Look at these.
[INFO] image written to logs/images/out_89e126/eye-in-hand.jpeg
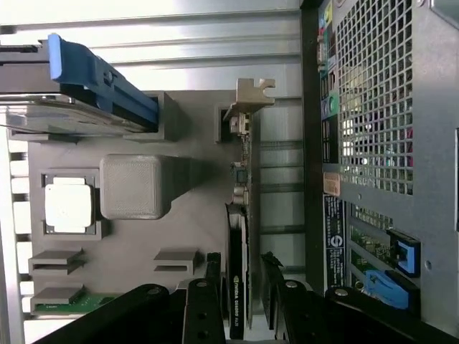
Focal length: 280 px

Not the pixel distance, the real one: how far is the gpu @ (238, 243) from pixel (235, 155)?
Approx. 0.10 meters.
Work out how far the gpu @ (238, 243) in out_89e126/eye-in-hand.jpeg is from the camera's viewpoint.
Approx. 0.19 meters.
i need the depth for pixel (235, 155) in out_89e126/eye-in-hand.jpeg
Approx. 0.26 meters.
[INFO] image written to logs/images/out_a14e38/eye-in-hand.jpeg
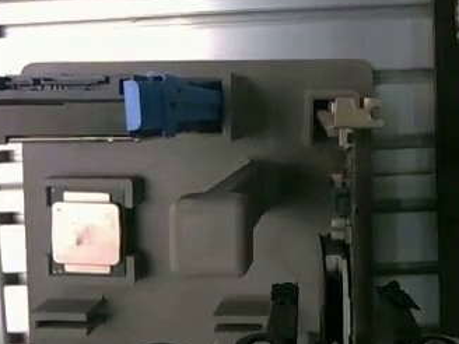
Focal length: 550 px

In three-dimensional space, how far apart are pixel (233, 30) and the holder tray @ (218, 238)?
Approx. 0.17 meters.
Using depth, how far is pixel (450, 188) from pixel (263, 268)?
Approx. 0.12 meters.
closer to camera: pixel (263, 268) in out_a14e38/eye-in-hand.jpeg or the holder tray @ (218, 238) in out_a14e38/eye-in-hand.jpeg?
The holder tray @ (218, 238) in out_a14e38/eye-in-hand.jpeg.
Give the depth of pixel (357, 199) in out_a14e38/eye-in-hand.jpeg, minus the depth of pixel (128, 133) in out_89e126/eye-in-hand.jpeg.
0.04 meters.
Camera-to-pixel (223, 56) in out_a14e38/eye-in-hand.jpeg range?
Approx. 0.34 meters.
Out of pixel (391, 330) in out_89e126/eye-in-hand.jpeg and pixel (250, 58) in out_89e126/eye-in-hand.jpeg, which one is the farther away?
Pixel (250, 58) in out_89e126/eye-in-hand.jpeg.
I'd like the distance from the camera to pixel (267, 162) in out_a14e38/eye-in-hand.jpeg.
Approx. 0.34 meters.
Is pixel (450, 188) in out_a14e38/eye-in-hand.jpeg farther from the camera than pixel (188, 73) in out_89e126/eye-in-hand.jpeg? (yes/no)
Yes.
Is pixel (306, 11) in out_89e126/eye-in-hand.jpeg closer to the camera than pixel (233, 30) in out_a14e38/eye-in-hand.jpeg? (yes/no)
Yes.
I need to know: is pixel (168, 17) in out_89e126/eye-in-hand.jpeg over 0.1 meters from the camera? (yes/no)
Yes.
